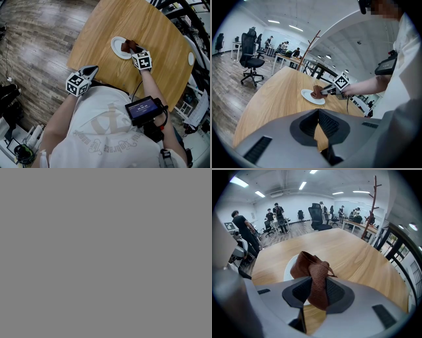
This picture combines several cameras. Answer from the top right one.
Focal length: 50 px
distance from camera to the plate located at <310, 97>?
Its depth is about 30.7cm.
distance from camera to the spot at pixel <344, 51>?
Its depth is about 349.2cm.
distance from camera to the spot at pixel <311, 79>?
Its depth is about 65.5cm.
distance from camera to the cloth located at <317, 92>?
Its depth is about 31.7cm.
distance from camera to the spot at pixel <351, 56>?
Its depth is about 347.8cm.
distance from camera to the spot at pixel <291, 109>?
Its depth is about 17.4cm.
